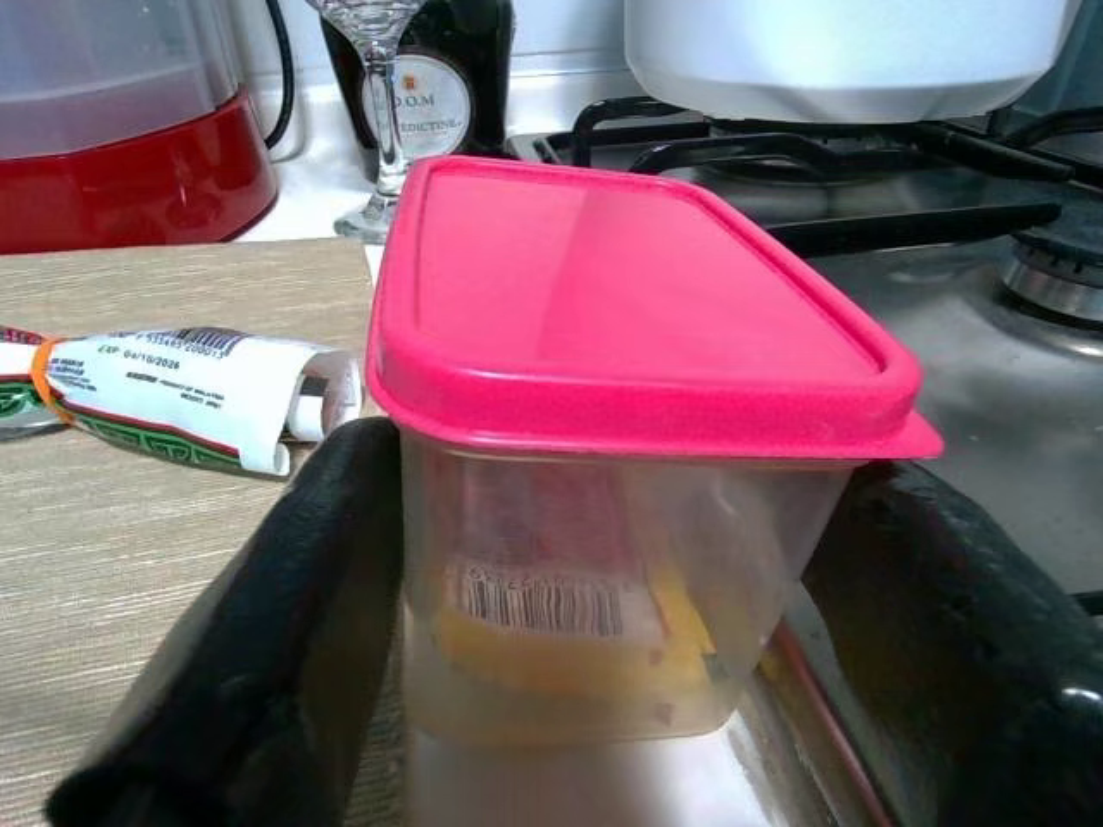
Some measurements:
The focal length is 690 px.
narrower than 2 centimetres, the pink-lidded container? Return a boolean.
false
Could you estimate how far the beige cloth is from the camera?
approx. 15.0 centimetres
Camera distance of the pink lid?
approx. 8.6 centimetres
